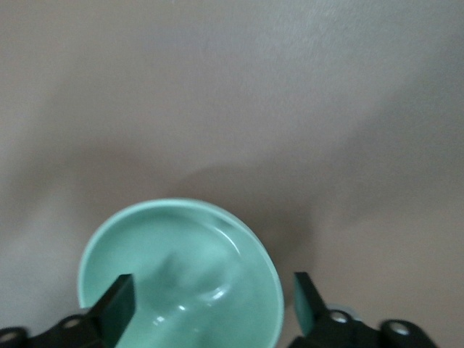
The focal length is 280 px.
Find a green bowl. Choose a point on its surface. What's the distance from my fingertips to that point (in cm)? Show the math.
Where the fingertips would meet: pixel (215, 277), depth ≈ 16.4 cm
Green bowl: pixel (208, 289), depth ≈ 21.0 cm
Ahead = object depth - fingertip depth = 21.0 - 16.4 = 4.6 cm
Right of the fingertips ≈ -0.8 cm
Down from the fingertips ≈ 2.6 cm
Distance = √(ahead² + right² + down²) = √(4.6² + (-0.8)² + 2.6²) = 5.3 cm
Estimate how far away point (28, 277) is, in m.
0.25
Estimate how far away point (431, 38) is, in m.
0.18
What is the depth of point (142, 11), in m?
0.20
